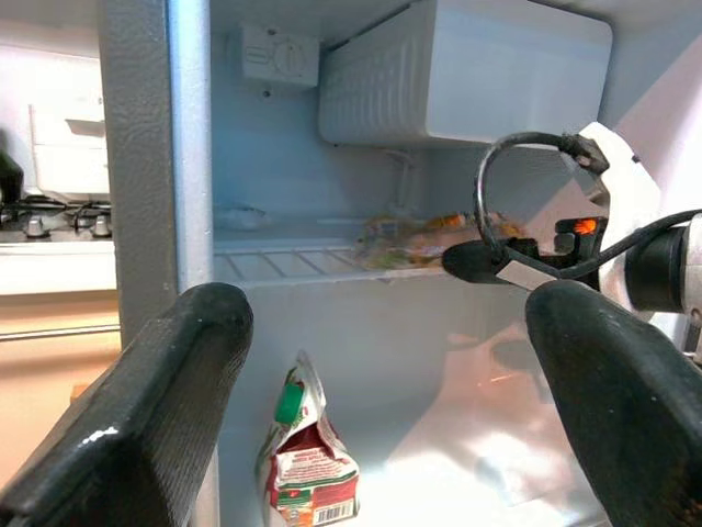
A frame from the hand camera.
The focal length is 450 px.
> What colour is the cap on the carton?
The cap on the carton is green.
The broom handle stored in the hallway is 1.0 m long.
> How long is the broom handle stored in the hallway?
The broom handle is 1.0 m long.
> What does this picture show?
A robot gripper reaches into a nearly empty fridge that holds a carton and some items in clear plastic on a shelf, with a second robot arm at the right.
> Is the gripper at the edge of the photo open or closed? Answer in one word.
Open
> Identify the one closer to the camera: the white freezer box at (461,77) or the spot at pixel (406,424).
the white freezer box at (461,77)
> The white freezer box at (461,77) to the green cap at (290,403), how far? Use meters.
0.280 metres
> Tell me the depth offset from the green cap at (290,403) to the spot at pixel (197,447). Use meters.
-0.270 metres
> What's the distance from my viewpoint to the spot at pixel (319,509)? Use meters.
0.328 metres
